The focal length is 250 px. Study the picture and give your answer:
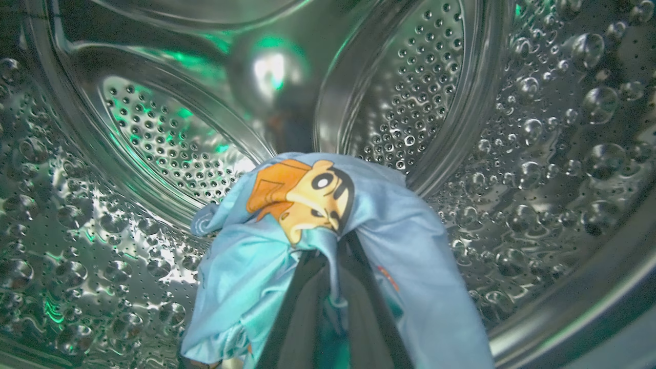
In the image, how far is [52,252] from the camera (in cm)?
22.1

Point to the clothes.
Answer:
(287, 215)
